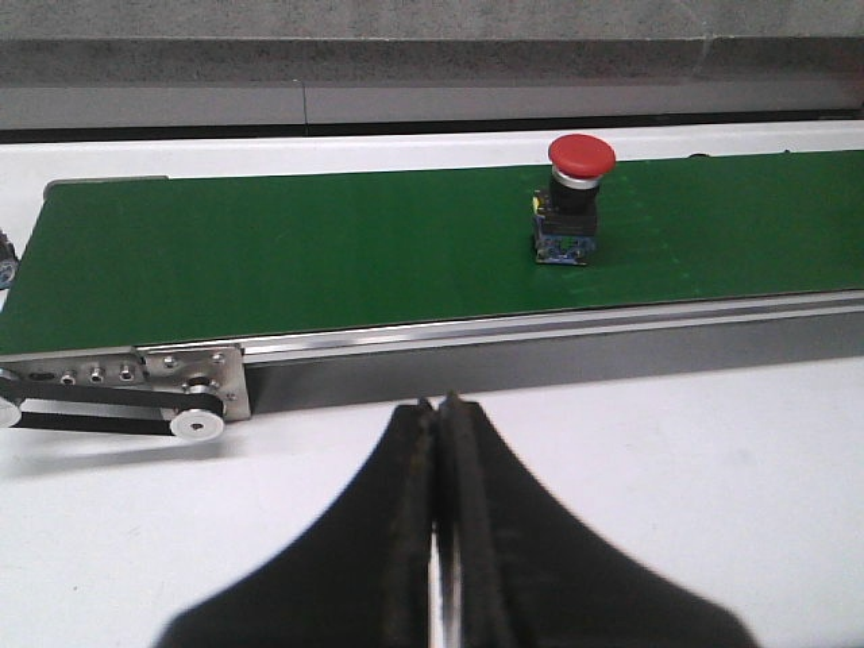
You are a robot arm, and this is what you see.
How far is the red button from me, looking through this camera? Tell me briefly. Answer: Looks like 38 centimetres.
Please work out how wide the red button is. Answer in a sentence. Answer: It's about 4 centimetres across.
